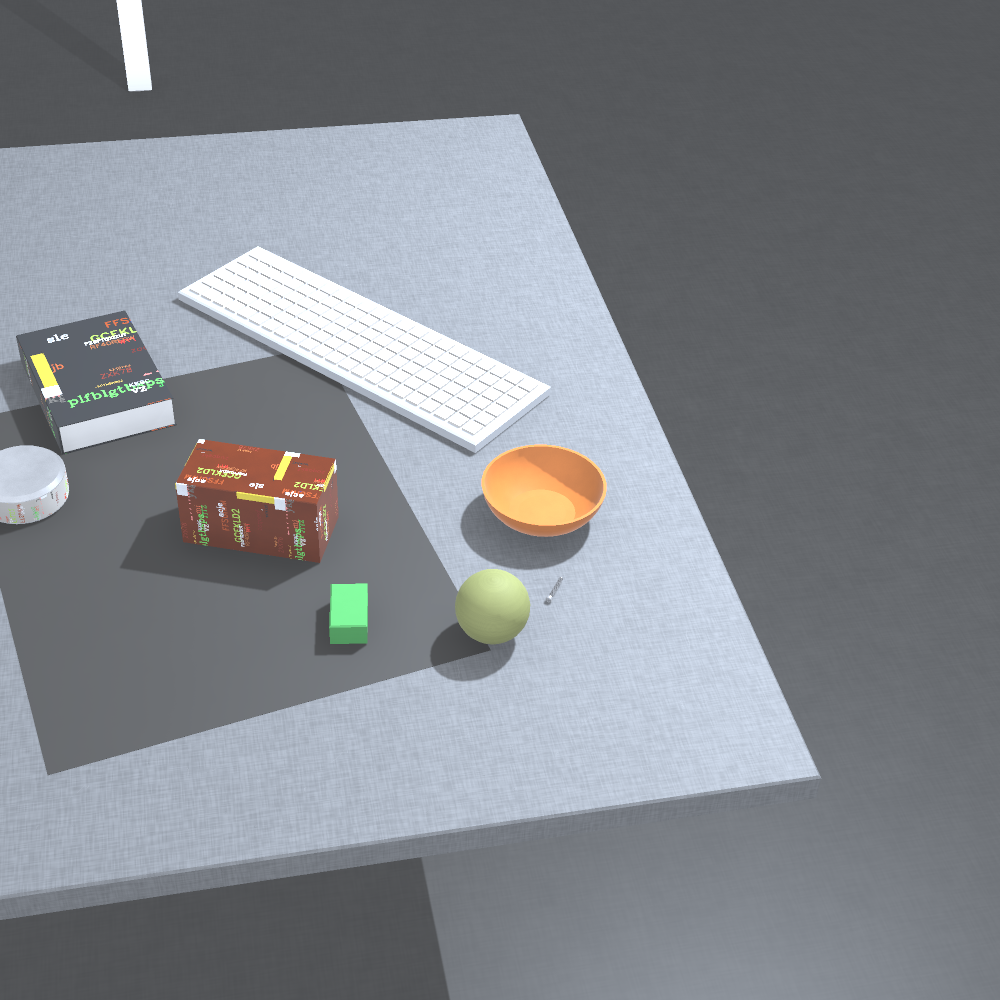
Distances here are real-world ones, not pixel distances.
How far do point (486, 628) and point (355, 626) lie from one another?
117 mm

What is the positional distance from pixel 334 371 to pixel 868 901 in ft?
3.272

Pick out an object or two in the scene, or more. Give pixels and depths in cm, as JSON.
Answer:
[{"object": "bowl", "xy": [543, 489], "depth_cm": 154.3}, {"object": "box", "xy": [258, 500], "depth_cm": 141.9}]

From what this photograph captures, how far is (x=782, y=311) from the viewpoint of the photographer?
3056 millimetres

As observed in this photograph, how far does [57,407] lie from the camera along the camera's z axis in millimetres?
1566

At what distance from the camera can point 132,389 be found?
5.226 ft

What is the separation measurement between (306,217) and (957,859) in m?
1.201

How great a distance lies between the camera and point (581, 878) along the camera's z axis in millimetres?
2031

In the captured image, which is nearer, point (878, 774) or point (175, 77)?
point (878, 774)

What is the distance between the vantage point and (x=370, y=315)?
174.6 centimetres

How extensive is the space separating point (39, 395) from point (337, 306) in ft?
1.135

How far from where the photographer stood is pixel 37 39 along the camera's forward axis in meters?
3.868

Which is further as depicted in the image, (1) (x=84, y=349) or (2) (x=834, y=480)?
(2) (x=834, y=480)

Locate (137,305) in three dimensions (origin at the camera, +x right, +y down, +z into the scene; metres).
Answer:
(-0.414, -0.222, 1.771)

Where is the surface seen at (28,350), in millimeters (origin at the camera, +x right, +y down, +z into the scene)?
(-498, -158, 1638)

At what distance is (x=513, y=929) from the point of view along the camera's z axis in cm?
197.0

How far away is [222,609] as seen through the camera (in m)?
1.407

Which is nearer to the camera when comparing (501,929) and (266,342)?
(266,342)
